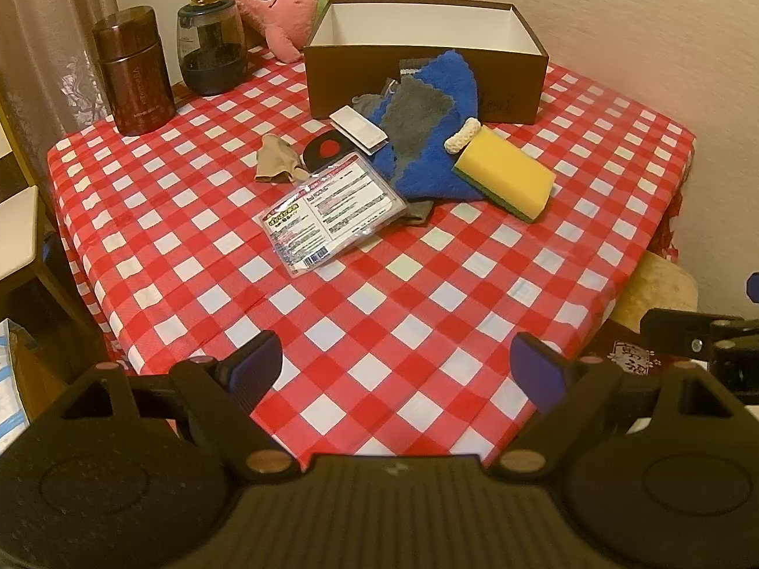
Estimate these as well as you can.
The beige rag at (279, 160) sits 51 centimeters from the camera.
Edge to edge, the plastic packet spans 14 centimeters.
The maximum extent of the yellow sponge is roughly 11 centimeters.
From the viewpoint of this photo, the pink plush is 70 centimeters away.
